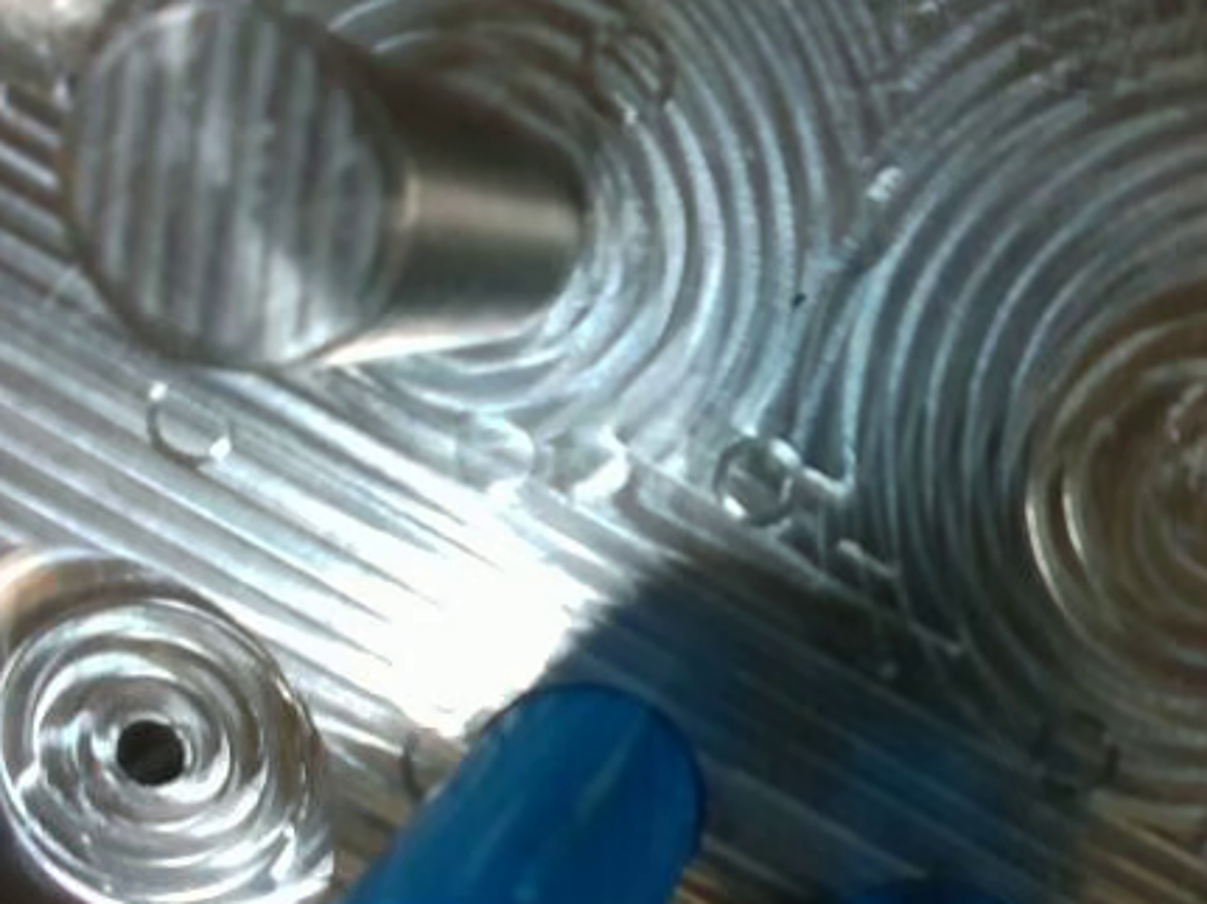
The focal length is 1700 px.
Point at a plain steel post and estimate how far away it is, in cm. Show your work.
Location: (287, 183)
Edges: (326, 29), (326, 359)
Apparent span = 359 − 29 = 330 px
Physical span ≈ 1.5 cm
Distance = focal length × physical span / apparent span = 1700 × 1.5 / 330 = 7.7 cm
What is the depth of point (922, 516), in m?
0.13
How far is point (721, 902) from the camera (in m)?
0.13
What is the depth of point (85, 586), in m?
0.13
